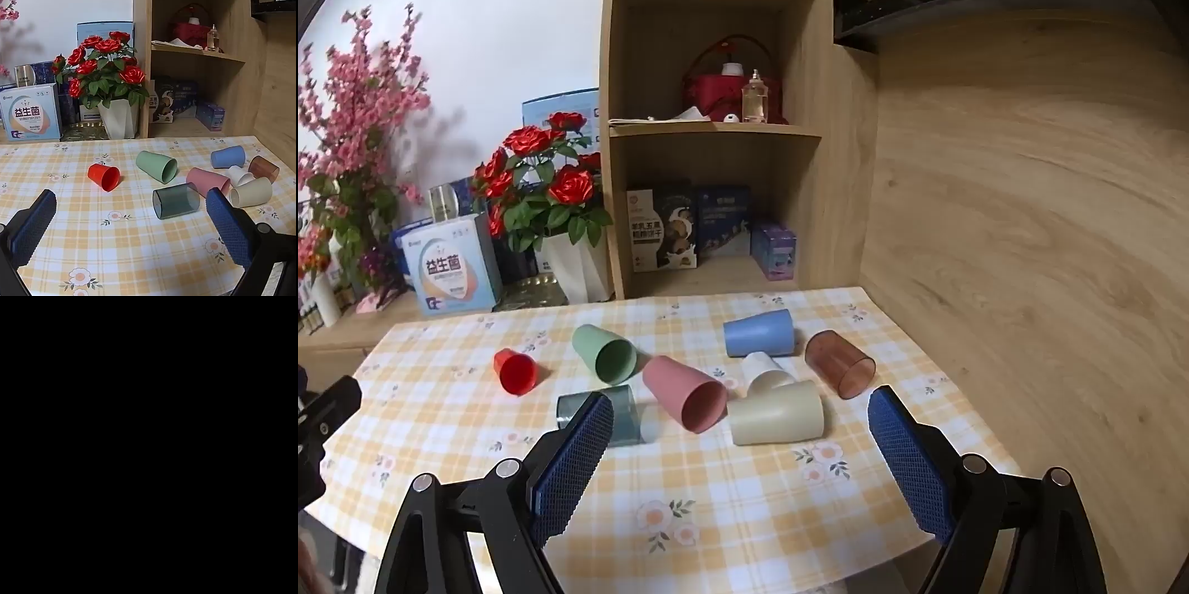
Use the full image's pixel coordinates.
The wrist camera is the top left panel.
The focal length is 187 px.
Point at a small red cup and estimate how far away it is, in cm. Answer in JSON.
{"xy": [104, 176], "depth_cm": 47.8}
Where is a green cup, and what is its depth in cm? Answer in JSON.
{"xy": [156, 170], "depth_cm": 48.1}
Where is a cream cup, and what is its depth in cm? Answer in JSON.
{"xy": [250, 192], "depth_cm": 37.2}
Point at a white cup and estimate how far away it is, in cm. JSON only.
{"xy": [240, 176], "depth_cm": 43.0}
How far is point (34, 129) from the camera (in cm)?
74.9
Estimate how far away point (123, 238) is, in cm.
34.0
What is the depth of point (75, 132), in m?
0.844
